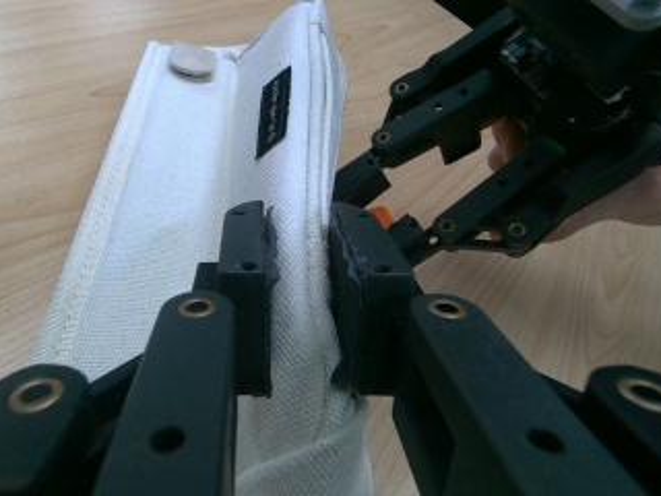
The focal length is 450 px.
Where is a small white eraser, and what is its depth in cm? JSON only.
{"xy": [191, 58], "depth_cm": 25.2}
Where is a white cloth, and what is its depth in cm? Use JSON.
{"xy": [182, 170], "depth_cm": 21.1}
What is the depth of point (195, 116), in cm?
23.3
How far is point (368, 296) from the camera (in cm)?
8.2
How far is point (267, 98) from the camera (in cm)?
17.7
